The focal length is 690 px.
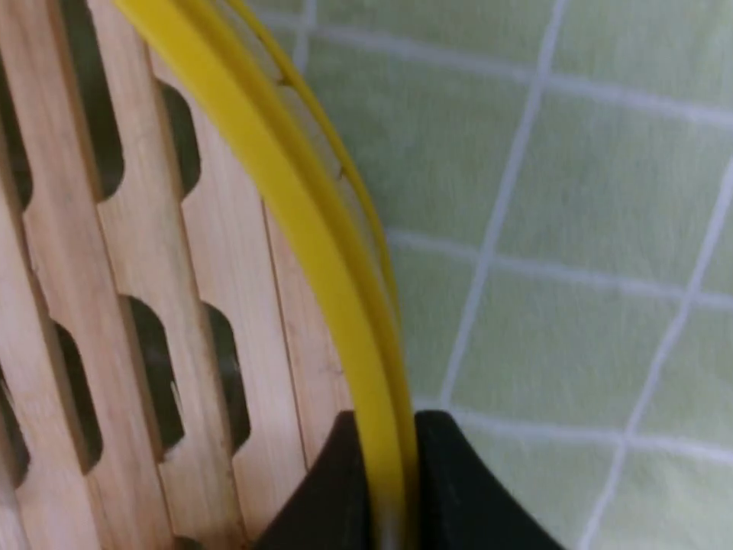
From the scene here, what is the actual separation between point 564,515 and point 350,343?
124 millimetres

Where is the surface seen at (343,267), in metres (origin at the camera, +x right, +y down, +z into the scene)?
(-0.003, -0.001, 0.076)

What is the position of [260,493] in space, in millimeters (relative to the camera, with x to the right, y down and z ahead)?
(-21, 43, 137)

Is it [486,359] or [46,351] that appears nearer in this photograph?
[46,351]

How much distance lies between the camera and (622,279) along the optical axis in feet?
0.521

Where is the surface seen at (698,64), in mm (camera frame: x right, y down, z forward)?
(68, -43, 144)

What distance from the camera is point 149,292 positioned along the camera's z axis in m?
0.127

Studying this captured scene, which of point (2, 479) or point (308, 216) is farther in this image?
point (2, 479)

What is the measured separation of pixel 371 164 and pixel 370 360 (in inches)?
2.98

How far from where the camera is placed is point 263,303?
12.5 centimetres

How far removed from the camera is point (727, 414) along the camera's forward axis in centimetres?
17.1

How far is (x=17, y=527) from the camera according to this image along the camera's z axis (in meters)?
0.142

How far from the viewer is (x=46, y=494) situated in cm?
13.9

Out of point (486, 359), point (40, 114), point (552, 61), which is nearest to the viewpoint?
point (40, 114)

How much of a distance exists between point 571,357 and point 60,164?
0.384ft

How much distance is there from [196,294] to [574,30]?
91 mm

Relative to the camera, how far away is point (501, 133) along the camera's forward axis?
0.147 metres

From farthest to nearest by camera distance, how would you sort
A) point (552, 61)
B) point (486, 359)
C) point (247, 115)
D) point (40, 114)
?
point (486, 359)
point (552, 61)
point (40, 114)
point (247, 115)

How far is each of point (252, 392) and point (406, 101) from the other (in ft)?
0.219

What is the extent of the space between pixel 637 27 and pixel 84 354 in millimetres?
126

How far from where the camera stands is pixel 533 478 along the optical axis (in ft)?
0.572

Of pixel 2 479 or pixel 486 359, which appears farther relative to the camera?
pixel 486 359

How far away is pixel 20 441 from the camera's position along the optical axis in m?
0.136
